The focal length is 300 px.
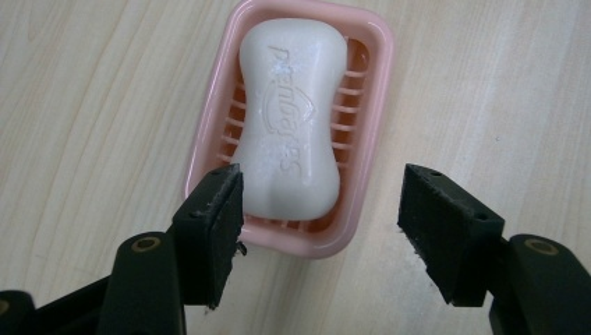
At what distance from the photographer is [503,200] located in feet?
0.536

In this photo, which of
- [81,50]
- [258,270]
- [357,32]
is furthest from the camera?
[81,50]

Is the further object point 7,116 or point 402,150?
point 7,116

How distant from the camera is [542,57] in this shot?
169 mm

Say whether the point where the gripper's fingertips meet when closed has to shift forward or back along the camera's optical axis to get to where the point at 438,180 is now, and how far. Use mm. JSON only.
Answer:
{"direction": "back", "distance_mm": 25}

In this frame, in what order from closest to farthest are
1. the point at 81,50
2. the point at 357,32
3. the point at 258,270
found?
the point at 357,32 → the point at 258,270 → the point at 81,50

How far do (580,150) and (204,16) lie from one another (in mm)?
228

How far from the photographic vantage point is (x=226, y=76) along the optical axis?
15.1 cm

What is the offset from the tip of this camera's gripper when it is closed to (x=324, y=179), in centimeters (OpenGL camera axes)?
(0.2, 0.3, -1.4)

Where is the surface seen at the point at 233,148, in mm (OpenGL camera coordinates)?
(-34, 10, -165)

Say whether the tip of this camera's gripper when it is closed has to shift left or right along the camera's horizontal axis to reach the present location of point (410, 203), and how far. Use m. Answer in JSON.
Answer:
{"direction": "right", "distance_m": 0.027}

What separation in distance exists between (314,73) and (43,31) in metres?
0.191

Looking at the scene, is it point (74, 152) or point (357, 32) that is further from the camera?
point (74, 152)

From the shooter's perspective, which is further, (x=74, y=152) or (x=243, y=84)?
(x=74, y=152)

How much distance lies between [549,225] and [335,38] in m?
0.150

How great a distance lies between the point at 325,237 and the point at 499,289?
7.9 cm

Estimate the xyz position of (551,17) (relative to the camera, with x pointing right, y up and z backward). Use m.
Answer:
(0.145, 0.085, -0.170)

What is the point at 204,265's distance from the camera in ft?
0.230

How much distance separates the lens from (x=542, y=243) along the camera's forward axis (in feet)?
0.219

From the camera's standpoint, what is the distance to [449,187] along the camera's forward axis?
8.4 cm

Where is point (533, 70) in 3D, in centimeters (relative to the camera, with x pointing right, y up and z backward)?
(13.3, 5.5, -16.8)

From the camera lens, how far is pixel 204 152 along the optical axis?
0.486 ft

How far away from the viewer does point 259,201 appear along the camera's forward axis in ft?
0.420

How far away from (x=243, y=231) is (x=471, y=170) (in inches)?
5.00

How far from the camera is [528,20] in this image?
0.561ft

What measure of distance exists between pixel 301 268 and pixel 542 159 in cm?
14.5

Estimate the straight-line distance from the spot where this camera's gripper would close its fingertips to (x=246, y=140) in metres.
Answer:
0.039
